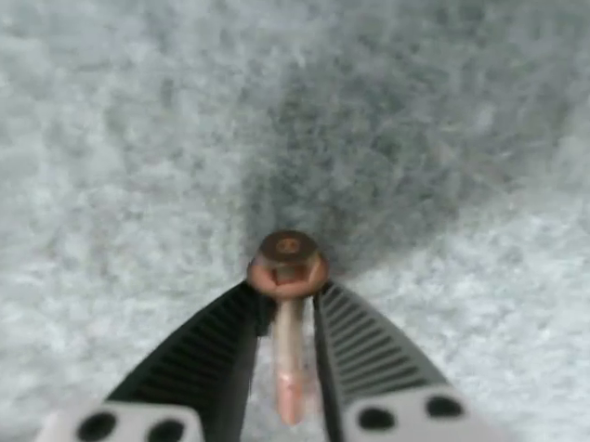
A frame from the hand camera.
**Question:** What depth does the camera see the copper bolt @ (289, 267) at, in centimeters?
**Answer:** Estimated at 10.5 cm.

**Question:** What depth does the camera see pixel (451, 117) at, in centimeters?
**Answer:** Estimated at 9.9 cm.

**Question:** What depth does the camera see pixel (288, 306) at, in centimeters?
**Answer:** Estimated at 11.3 cm.

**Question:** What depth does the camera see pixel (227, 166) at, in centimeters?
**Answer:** Estimated at 9.7 cm.

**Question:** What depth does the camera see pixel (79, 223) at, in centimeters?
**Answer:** Estimated at 9.9 cm.

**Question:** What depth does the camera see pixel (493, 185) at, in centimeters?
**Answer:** Estimated at 11.0 cm.

